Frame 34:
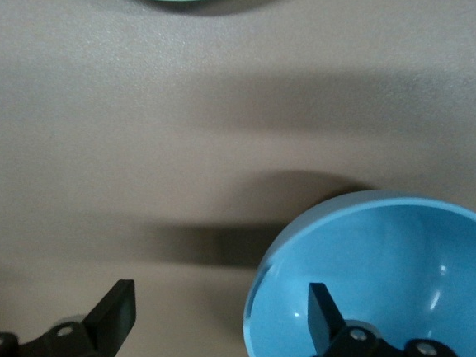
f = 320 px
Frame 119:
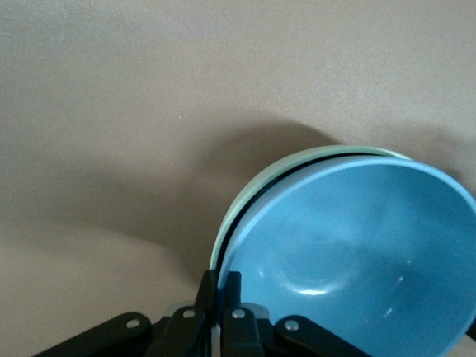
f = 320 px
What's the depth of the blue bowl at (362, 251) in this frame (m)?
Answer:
0.190 meters
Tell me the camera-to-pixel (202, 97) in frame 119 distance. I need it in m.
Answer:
0.185 meters
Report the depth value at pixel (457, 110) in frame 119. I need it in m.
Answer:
0.200 meters
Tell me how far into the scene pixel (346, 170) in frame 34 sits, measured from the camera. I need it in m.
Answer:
0.184 meters
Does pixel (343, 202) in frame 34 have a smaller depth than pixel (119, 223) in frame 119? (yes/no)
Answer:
yes
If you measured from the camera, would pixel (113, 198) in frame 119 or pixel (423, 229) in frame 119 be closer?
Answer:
pixel (423, 229) in frame 119
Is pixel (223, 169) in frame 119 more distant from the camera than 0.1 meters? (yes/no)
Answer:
yes
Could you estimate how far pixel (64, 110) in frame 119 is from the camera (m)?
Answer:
0.180 meters
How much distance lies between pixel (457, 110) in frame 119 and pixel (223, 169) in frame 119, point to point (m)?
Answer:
0.153 meters
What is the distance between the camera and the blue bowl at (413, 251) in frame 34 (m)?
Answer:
0.191 meters
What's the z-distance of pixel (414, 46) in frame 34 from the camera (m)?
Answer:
0.163 meters
